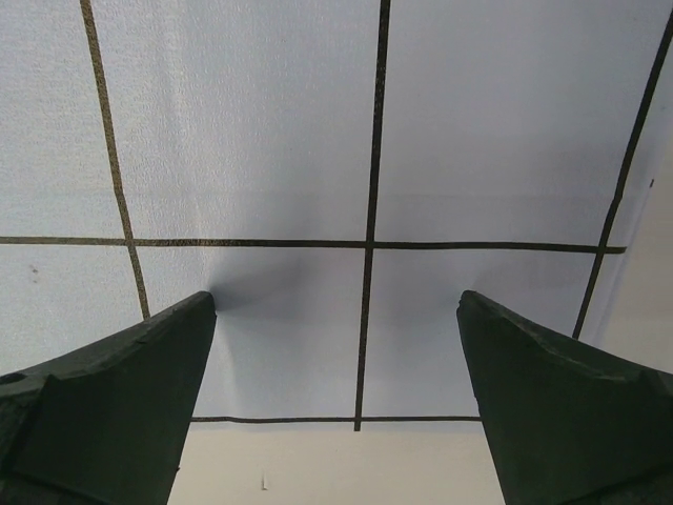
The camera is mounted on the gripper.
Q1. So how far away from us is the cloth at (x=315, y=137) in this picture? (in inches) Roughly is fine. Spell it out.
A1. five inches

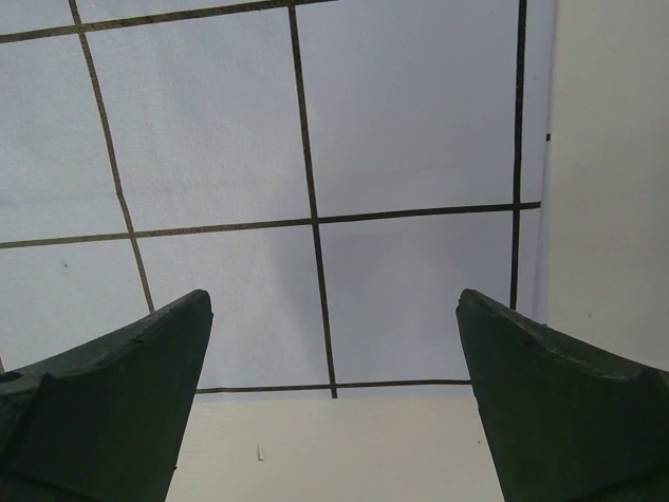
Q2. So how far away from us is the bare table at (x=346, y=452) in this picture? (in inches) Roughly is fine. Spell it out.
A2. eight inches

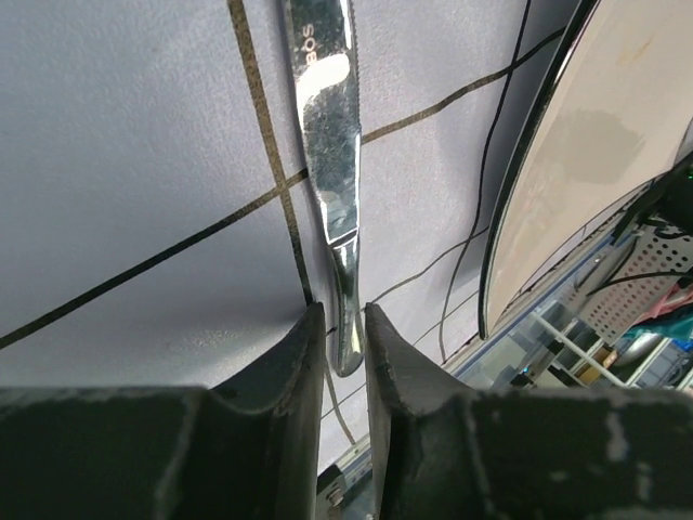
Q3. So how far away from us is the point at (x=598, y=329) in this picture? (in inches) Roughly is fine. Spell it out.
A3. thirty-two inches

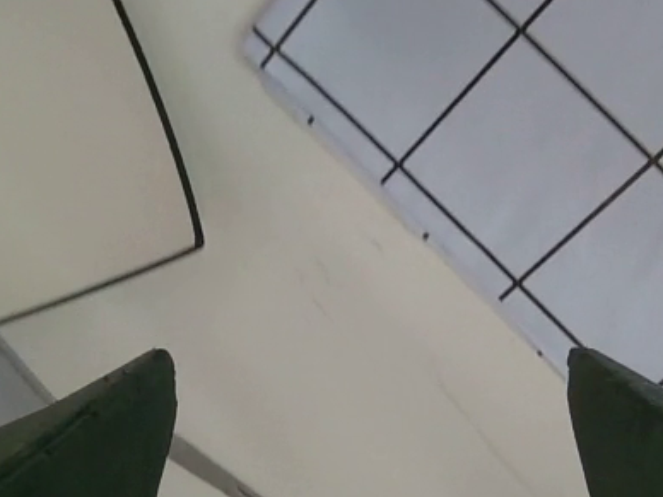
Q4. So how far away from us is the cloth at (x=648, y=128) in this picture? (in inches) Roughly is fine. Spell it out.
A4. eleven inches

